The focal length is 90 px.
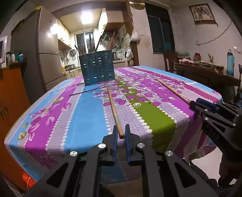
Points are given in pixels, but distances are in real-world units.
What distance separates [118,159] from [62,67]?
3222 millimetres

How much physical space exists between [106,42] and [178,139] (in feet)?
10.071

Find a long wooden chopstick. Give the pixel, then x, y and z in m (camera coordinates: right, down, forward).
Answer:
(113, 109), at (-0.014, 0.012, 0.183)

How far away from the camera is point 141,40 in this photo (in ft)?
4.621

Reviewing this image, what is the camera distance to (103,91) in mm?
291

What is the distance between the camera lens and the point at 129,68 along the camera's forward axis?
74.3cm

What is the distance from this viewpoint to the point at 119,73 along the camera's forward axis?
554 mm

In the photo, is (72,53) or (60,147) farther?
(72,53)

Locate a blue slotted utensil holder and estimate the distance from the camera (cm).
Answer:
[97,67], 37.0 cm

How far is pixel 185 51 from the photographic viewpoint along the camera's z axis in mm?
1566

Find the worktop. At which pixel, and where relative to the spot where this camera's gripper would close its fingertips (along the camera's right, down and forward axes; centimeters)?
(85, 118), offset (-7.0, -0.5, 4.3)

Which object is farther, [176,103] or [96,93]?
[96,93]

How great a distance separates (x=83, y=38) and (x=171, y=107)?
3968 millimetres

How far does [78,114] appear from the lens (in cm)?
18.9

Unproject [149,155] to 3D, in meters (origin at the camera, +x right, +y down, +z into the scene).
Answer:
(0.023, 0.041, 0.062)

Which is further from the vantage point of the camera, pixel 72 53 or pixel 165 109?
pixel 72 53

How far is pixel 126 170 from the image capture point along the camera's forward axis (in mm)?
132

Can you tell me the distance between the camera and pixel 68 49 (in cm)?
269.8

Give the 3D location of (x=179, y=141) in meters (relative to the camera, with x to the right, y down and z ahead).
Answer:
(0.112, 0.073, 0.142)

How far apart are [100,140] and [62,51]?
3.704m
